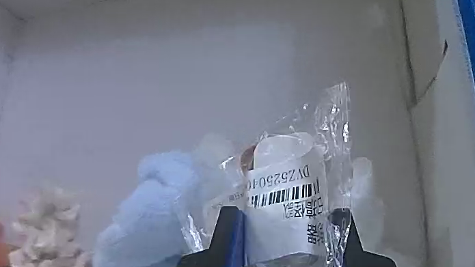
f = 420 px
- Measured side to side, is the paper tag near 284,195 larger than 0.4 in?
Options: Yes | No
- Yes
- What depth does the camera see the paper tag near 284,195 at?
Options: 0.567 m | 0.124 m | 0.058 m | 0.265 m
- 0.124 m
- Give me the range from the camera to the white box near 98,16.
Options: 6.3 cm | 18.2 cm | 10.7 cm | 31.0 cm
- 31.0 cm
